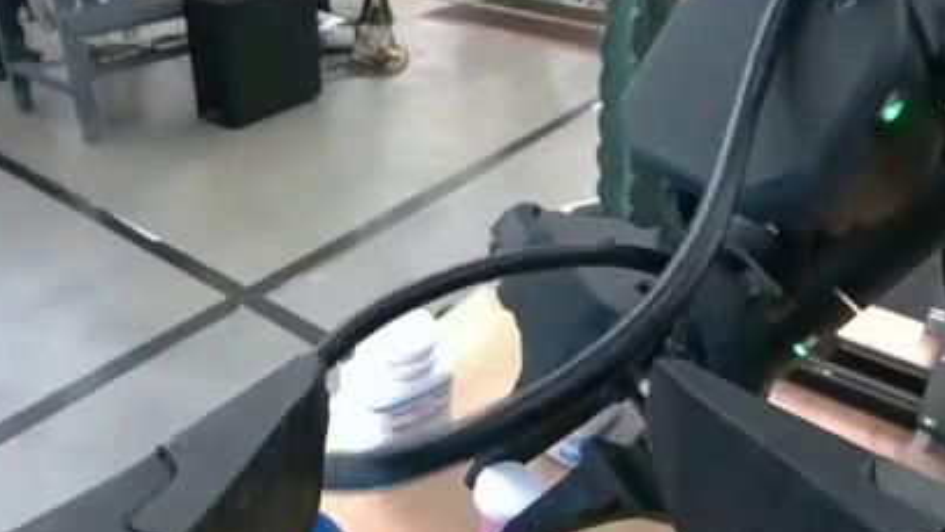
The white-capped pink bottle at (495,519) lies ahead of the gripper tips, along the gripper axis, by 154 mm.
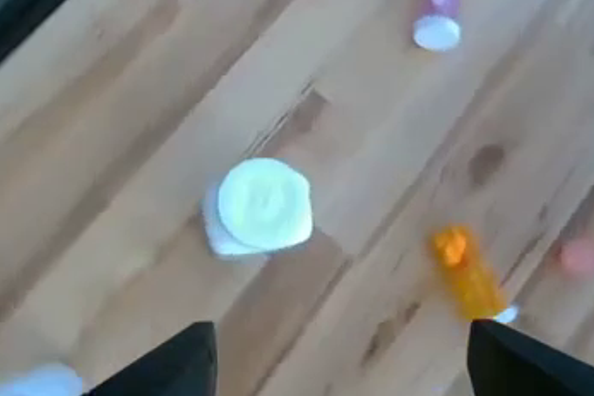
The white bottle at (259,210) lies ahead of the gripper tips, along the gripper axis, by 133 mm.
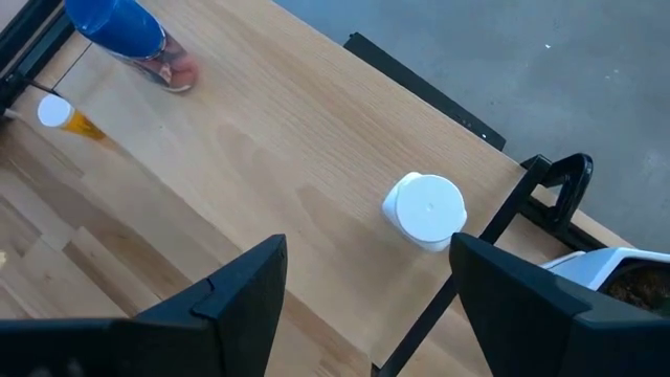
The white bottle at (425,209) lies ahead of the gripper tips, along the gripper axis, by 81 mm.
